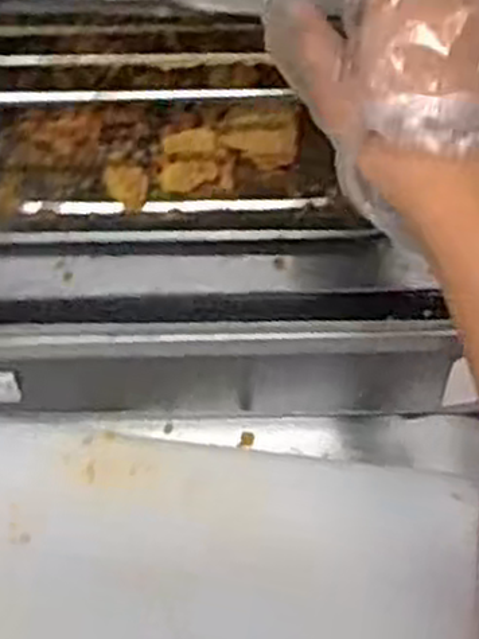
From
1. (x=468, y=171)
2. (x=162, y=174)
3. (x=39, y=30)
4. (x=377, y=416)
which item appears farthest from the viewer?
(x=377, y=416)

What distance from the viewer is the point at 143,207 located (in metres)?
0.61

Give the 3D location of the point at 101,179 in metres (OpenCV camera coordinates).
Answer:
(-0.083, -0.085, 0.618)

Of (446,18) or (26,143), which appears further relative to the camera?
(26,143)

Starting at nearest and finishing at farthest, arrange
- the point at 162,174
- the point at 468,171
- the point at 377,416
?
the point at 468,171, the point at 162,174, the point at 377,416

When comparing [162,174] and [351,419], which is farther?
[351,419]

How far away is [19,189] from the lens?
621mm

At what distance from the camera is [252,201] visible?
0.61 metres

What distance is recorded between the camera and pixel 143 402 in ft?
2.26

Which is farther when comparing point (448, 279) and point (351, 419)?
point (351, 419)

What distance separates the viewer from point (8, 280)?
59.6 cm

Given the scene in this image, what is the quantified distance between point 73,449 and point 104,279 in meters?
0.13

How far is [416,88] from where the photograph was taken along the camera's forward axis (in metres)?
0.38

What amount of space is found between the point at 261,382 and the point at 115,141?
18.7 cm

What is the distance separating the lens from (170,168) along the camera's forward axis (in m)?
0.61

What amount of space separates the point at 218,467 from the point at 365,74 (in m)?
0.33

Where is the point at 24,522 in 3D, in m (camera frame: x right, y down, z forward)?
(-0.134, 0.127, 0.640)

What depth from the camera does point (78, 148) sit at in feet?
2.09

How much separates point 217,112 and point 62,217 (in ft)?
0.39

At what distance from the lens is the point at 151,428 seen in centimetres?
68.3

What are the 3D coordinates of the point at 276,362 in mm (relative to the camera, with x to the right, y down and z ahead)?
(24, 29, 694)

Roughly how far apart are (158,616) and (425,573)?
159 millimetres
